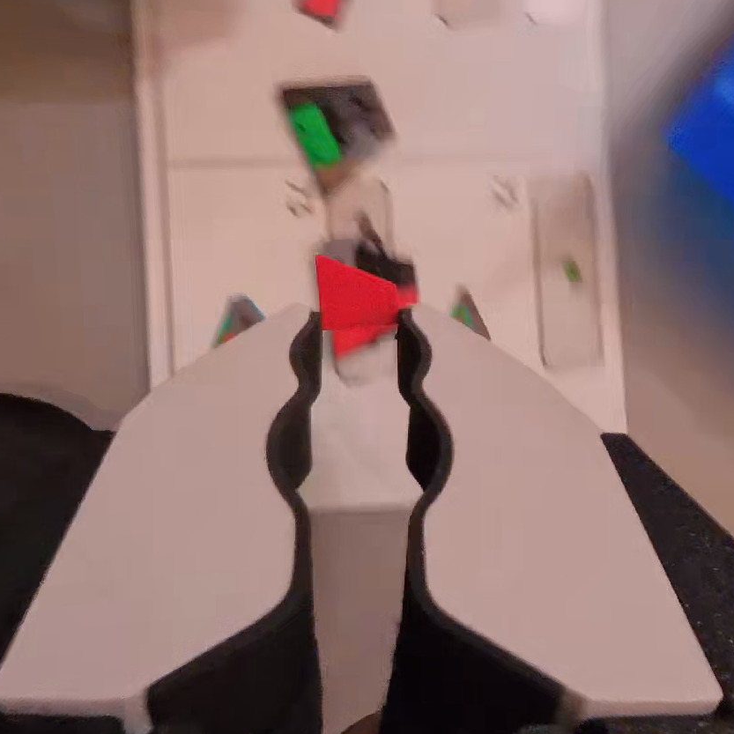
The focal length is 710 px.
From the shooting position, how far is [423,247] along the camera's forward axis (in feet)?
0.63

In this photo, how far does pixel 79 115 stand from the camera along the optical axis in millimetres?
189

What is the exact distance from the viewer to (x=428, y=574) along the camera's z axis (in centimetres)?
7.5

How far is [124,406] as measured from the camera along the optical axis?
18.8 cm

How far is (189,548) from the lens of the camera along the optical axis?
7.8 centimetres

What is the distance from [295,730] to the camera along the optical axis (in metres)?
0.18

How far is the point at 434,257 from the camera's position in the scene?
19.3 centimetres

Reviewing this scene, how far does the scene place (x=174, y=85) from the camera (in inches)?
7.48

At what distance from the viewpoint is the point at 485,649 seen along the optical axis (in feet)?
0.22
